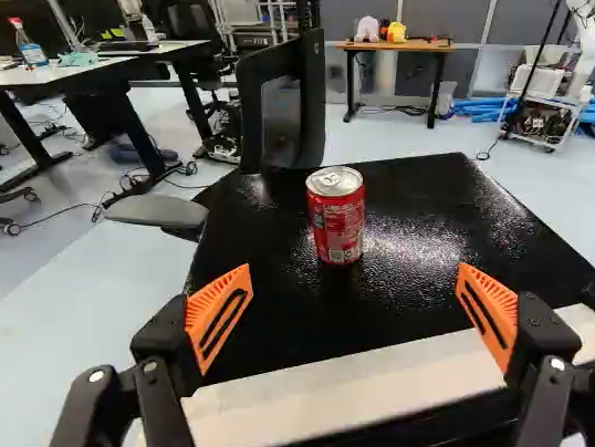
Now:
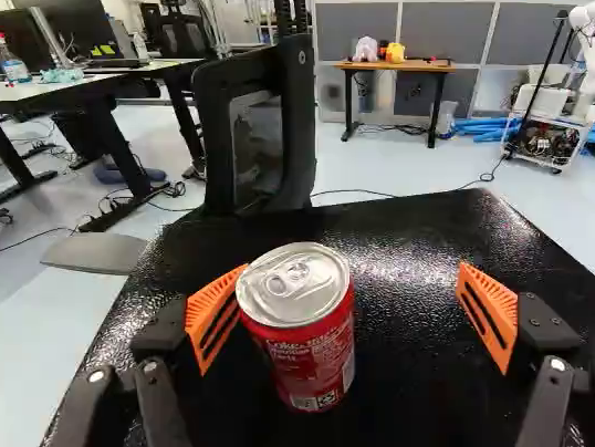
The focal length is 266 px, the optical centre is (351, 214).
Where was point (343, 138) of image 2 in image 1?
[345, 119]
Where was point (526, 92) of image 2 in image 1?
[523, 72]
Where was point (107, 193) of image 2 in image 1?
[126, 171]
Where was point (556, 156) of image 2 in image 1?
[550, 135]
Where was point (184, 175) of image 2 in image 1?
[194, 155]
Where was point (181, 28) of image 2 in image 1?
[186, 9]
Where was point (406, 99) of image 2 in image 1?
[407, 79]
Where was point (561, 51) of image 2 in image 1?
[558, 31]
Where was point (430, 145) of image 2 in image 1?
[430, 125]
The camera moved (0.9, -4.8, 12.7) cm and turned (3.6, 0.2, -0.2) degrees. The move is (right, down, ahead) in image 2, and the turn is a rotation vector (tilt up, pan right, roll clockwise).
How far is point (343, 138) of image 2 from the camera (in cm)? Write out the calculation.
Same point in image 1: (345, 119)
Lens distortion: small
With the camera's turn undone = (345, 119) rotated by (-3.6, -0.2, 0.2) degrees = (344, 137)
Disparity in x = 344 - 343 = 1 px, too small to triangulate
Depth ~ 286.2 cm
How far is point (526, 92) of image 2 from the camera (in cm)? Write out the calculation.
Same point in image 1: (523, 72)
Lens distortion: small
With the camera's turn undone = (523, 72) rotated by (-3.6, -0.2, 0.2) degrees = (517, 94)
Disparity in x = 517 - 526 = -9 px, too small to triangulate
Depth ~ 204.4 cm
